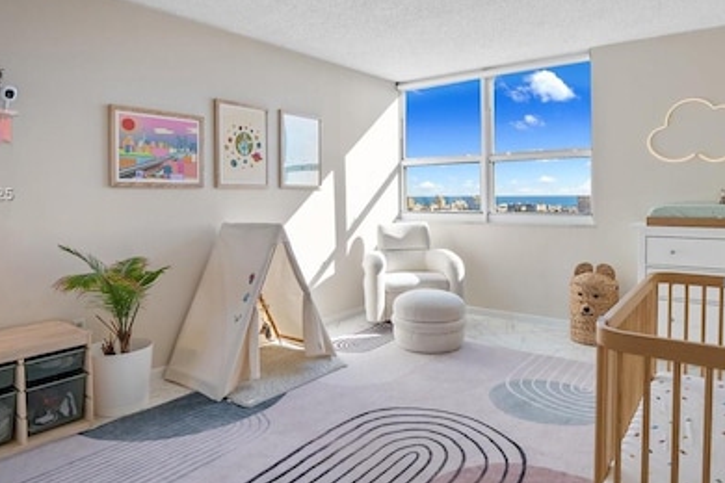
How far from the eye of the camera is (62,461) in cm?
245

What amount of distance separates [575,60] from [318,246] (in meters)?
2.78

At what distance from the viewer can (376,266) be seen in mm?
4528

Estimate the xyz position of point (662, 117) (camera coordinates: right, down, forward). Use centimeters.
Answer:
(237, -98, 397)

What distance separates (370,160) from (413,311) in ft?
6.13

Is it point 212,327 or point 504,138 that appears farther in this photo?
point 504,138

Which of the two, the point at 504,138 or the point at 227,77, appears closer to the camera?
the point at 227,77

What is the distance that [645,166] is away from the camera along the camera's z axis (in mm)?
4079

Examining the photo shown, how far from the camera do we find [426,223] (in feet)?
17.5

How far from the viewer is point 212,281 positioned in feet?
11.5

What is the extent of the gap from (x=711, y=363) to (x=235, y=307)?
2.55 m

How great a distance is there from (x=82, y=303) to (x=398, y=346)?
219 cm

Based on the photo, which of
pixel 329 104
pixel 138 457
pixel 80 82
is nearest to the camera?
pixel 138 457

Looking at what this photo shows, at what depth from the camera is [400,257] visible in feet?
16.1

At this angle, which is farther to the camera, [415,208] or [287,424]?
[415,208]

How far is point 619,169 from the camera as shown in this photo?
4.20 m

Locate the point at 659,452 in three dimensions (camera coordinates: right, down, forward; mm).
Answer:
(936, 658, 1679)

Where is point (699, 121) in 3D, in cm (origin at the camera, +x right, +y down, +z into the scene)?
(257, -92, 383)

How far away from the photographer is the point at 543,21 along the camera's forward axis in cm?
349

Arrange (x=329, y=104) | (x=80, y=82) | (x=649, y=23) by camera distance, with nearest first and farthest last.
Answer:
1. (x=80, y=82)
2. (x=649, y=23)
3. (x=329, y=104)

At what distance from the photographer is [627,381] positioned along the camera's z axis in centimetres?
190

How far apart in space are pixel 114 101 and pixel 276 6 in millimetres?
1171

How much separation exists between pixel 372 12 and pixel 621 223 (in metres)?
2.66
